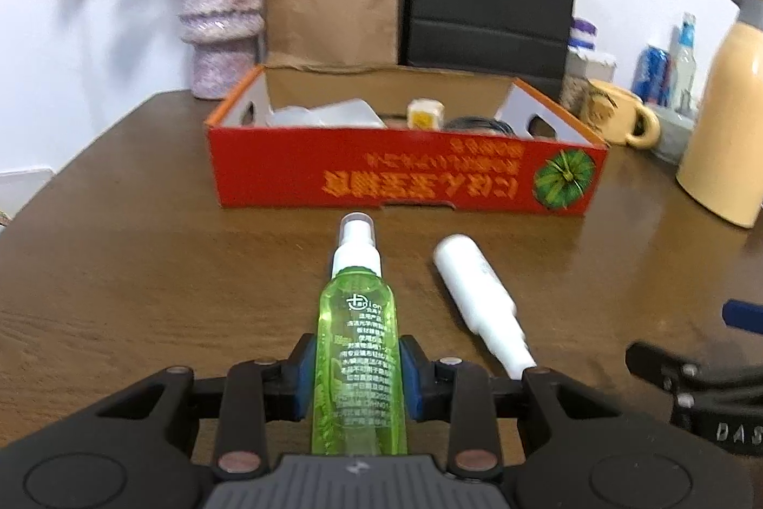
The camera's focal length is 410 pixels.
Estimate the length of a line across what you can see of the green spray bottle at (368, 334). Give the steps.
Physical span ≈ 2.8 cm
Opposite edges: (317, 334), (397, 334)
Span in pixels = 397 − 317 = 80 px
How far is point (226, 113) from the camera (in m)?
0.31
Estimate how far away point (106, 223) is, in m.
0.29
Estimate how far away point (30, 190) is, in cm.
74.6
